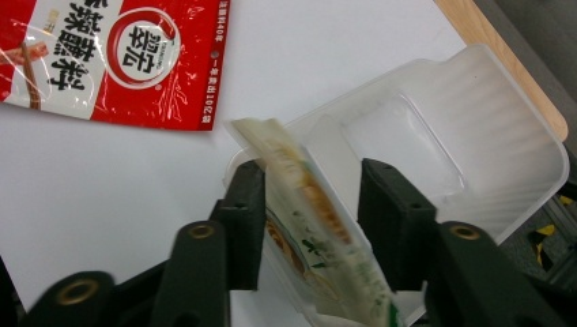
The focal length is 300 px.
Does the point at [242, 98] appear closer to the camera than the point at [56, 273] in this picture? no
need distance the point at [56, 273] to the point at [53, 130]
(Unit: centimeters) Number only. 11.1
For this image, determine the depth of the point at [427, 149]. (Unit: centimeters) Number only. 30.4
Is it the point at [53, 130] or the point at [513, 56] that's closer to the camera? point at [53, 130]
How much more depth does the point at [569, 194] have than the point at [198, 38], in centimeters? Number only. 76.1
